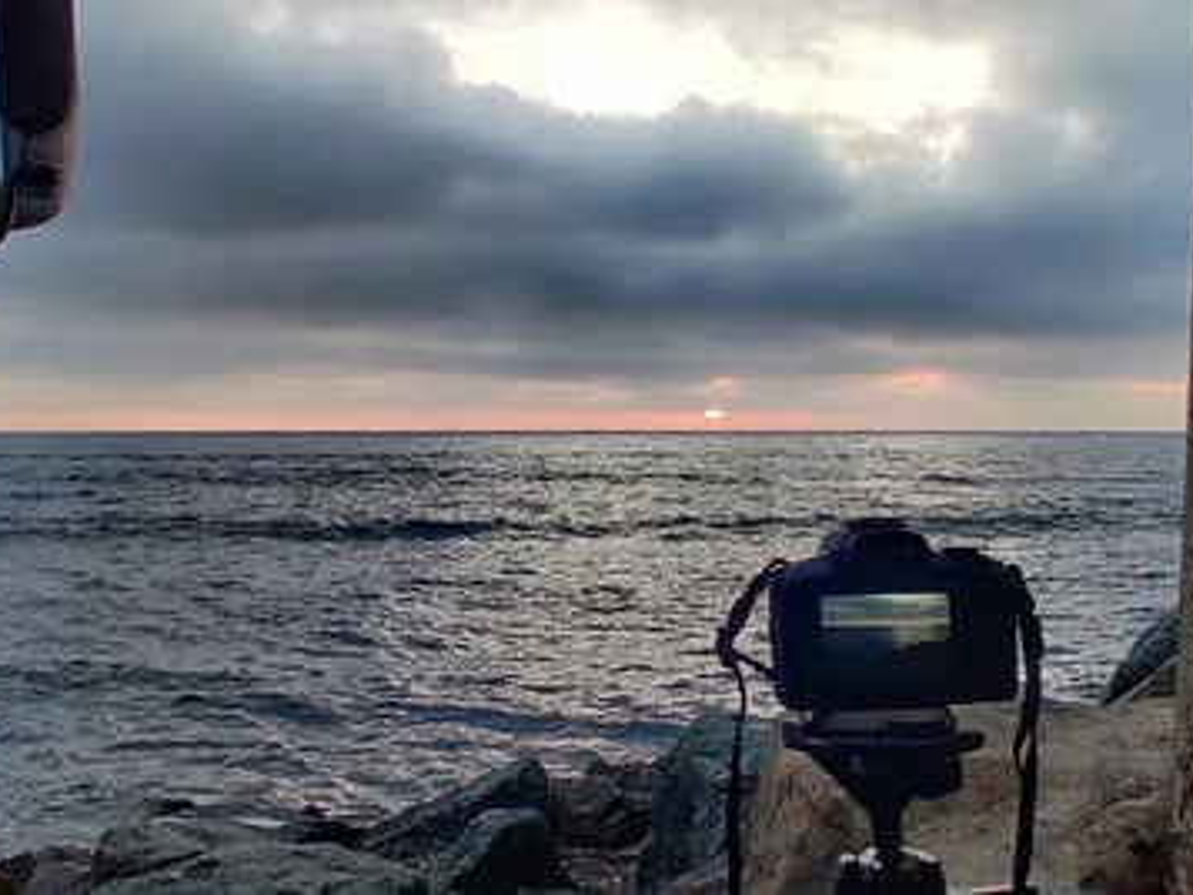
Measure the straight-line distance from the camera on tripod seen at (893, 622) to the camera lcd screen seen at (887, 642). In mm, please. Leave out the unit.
11
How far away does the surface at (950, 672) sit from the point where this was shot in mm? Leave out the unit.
985
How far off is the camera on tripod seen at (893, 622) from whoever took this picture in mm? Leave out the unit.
984
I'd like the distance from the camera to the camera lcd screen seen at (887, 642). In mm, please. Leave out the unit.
983
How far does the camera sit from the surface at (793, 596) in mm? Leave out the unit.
976
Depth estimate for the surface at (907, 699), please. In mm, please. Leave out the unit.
985
